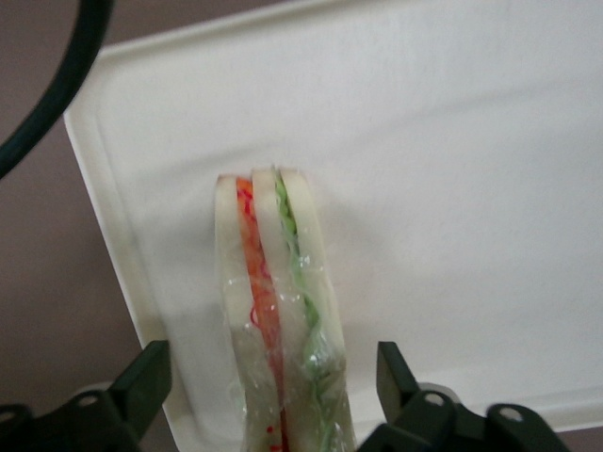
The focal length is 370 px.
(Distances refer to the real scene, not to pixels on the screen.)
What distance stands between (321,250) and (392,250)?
0.068m

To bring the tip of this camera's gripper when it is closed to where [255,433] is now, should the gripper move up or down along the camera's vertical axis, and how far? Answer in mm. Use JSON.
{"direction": "down", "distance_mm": 34}

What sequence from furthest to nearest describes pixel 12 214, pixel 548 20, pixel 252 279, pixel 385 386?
pixel 12 214
pixel 548 20
pixel 252 279
pixel 385 386

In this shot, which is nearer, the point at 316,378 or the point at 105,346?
the point at 316,378

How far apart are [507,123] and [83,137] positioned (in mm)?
229

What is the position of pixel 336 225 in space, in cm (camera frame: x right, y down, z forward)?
(1.9, -0.3, 20.9)

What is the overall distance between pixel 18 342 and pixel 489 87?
1.059 feet

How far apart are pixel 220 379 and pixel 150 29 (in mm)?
208

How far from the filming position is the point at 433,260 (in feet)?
0.698

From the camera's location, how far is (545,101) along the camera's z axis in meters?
0.190

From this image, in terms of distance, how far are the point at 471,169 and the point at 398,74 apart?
65 millimetres

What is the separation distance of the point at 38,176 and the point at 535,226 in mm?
287

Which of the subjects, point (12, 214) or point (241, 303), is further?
point (12, 214)

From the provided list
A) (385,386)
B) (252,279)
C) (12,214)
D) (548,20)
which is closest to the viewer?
(385,386)

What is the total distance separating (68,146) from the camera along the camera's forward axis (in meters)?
0.205

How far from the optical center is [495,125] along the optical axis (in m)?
0.193

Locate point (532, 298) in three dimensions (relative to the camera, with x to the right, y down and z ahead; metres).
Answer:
(0.136, 0.041, 0.217)

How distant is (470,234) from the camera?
0.208m

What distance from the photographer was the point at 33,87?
0.649 feet

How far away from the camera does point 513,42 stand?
18.4 centimetres

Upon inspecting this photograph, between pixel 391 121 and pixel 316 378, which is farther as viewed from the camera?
pixel 391 121

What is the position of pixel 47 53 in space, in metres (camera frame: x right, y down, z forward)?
(-0.136, -0.095, 0.193)

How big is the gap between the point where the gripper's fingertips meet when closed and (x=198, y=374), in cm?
10.0

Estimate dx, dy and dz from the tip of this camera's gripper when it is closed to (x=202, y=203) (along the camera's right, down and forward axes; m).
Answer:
(-0.046, -0.068, 0.045)

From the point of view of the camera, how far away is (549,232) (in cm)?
20.7

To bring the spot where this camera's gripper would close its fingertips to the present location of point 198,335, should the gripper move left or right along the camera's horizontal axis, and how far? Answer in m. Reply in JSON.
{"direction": "left", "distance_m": 0.054}

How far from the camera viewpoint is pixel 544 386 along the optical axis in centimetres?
23.1
